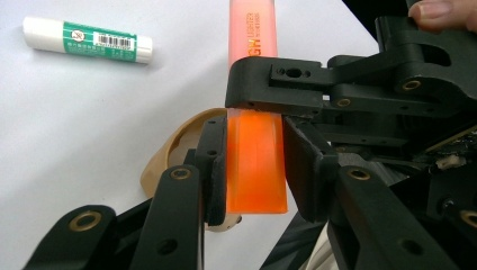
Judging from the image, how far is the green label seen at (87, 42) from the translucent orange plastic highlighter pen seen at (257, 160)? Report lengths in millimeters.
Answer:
I'd say 196 millimeters.
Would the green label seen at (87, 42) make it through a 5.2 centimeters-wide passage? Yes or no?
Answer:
Yes
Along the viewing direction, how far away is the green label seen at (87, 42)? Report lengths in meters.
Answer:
It's 0.204 meters away.
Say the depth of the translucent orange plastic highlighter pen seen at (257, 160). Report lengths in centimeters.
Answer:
The translucent orange plastic highlighter pen seen at (257, 160) sits about 9.3 centimeters away.
